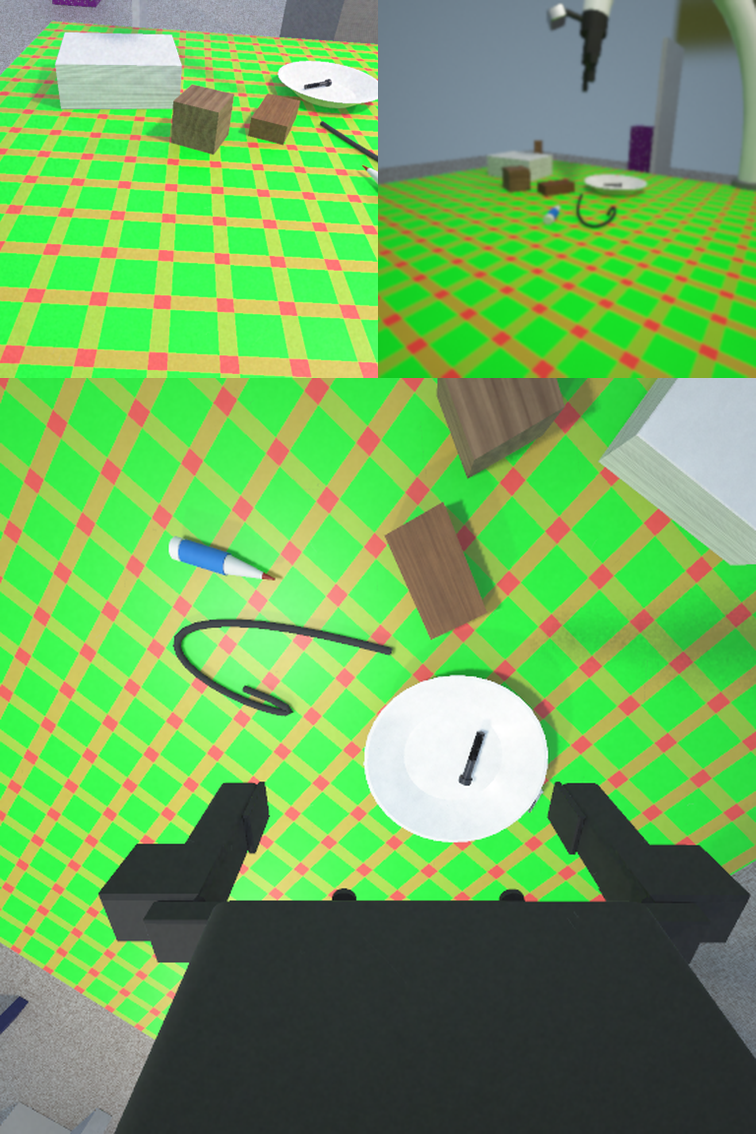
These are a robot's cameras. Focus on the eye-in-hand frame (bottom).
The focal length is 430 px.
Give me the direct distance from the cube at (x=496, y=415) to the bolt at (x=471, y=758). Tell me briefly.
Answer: 247 mm
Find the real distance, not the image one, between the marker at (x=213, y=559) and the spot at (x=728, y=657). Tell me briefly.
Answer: Somewhere around 424 mm.
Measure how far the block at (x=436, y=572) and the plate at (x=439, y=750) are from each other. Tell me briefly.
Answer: Looks like 155 mm.
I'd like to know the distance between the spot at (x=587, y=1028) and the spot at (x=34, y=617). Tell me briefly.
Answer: roughly 518 mm
